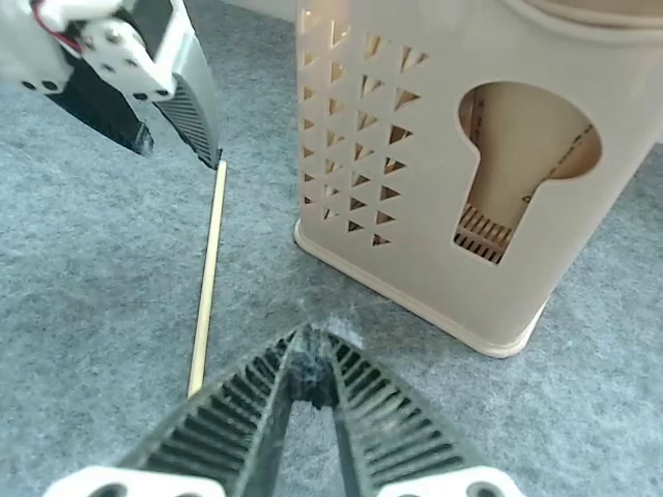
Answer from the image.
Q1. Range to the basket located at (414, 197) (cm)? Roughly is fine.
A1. About 20 centimetres.

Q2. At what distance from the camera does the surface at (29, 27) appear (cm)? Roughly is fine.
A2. About 16 centimetres.

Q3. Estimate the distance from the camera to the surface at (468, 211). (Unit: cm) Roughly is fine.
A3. About 20 centimetres.

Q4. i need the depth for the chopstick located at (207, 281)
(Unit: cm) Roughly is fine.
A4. About 25 centimetres.

